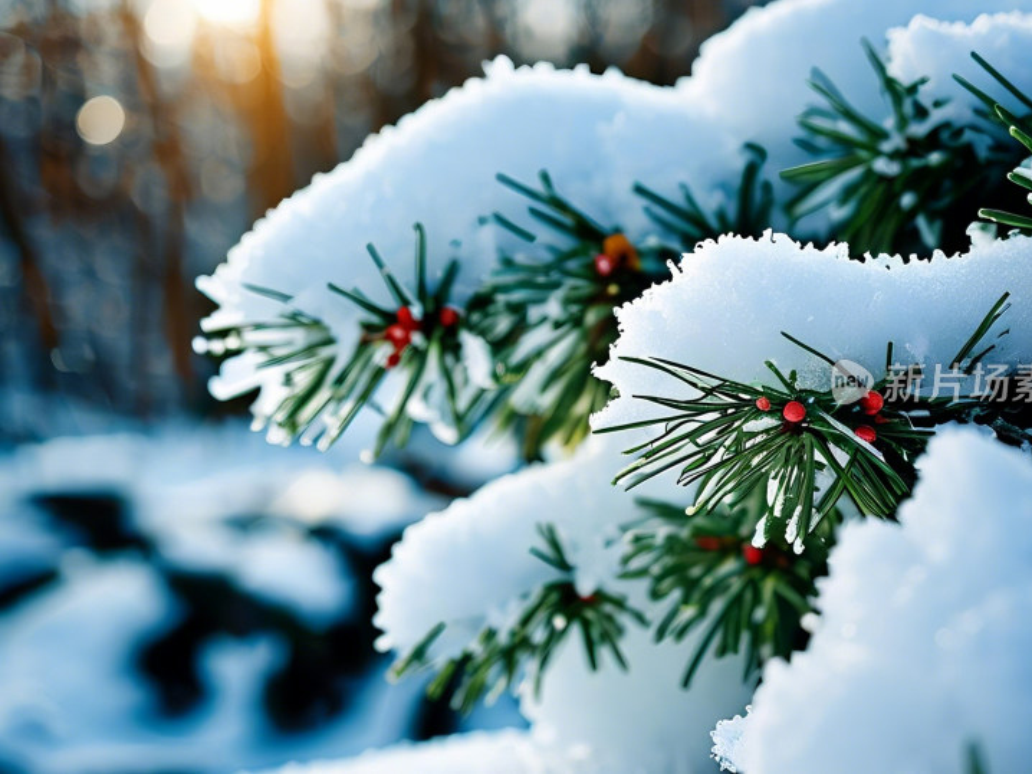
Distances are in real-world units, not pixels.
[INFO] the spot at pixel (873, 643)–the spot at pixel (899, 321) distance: 12.2 cm.
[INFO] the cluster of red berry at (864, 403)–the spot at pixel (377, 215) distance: 23.7 cm.
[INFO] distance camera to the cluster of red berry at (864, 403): 38.2 cm.
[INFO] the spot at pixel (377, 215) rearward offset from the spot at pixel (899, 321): 13.8 cm.
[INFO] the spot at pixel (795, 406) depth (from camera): 37.4 cm.
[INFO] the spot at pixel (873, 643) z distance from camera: 29.8 cm.
